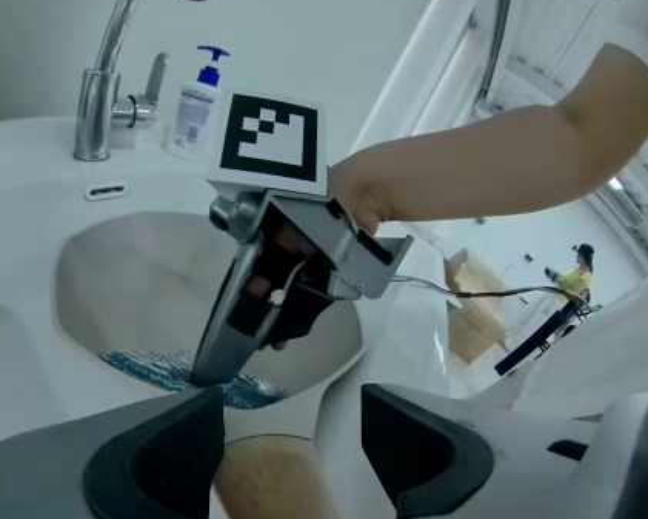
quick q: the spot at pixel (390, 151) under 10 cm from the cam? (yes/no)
No.

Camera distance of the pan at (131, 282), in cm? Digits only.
21.6

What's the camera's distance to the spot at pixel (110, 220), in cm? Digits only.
20.1

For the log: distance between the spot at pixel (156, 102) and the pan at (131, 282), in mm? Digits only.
244

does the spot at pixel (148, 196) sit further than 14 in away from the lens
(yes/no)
No.

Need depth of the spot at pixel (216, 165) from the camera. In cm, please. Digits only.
10.6

